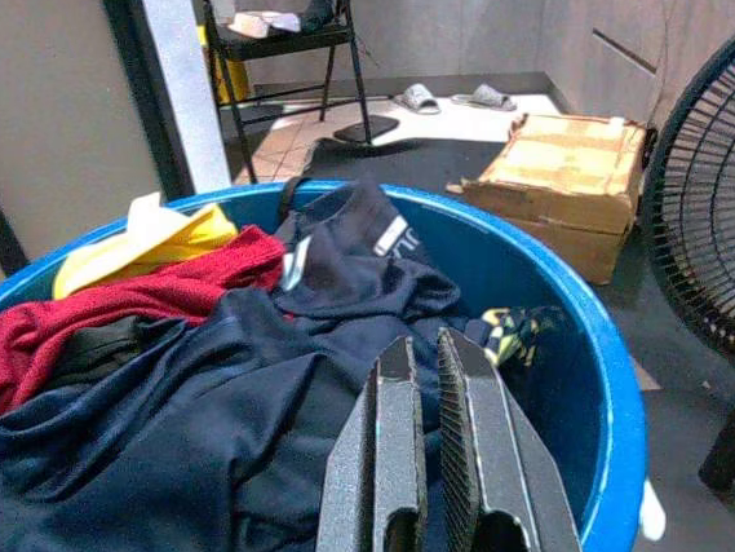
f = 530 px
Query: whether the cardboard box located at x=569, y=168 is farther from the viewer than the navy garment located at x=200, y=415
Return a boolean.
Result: true
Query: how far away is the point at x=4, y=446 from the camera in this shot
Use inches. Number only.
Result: 7.7
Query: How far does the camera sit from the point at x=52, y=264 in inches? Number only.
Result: 11.2
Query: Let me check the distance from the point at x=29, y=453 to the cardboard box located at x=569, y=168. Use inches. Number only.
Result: 41.2
